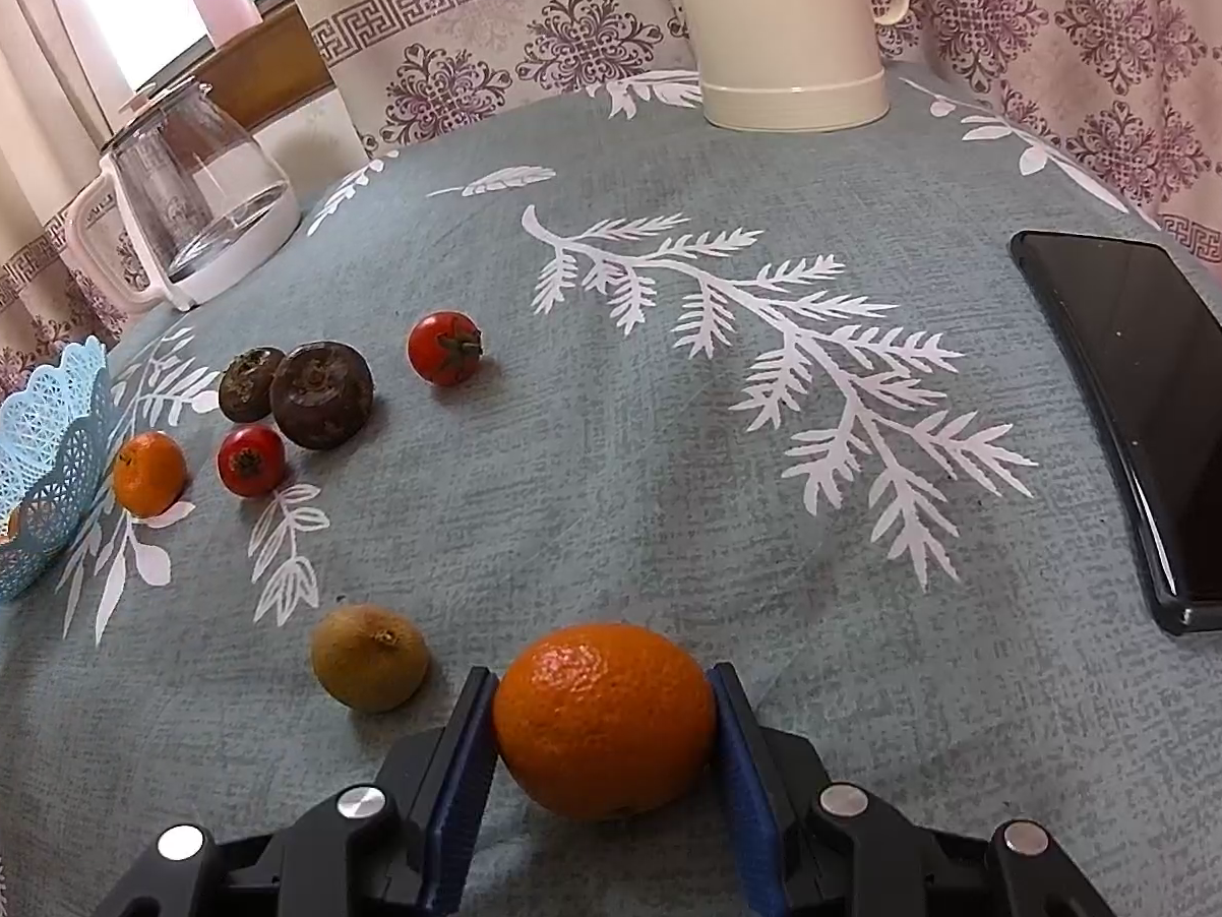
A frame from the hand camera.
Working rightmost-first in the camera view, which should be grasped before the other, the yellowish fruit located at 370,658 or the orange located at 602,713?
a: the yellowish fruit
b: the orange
b
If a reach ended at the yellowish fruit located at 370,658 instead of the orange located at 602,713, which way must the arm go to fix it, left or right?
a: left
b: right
b
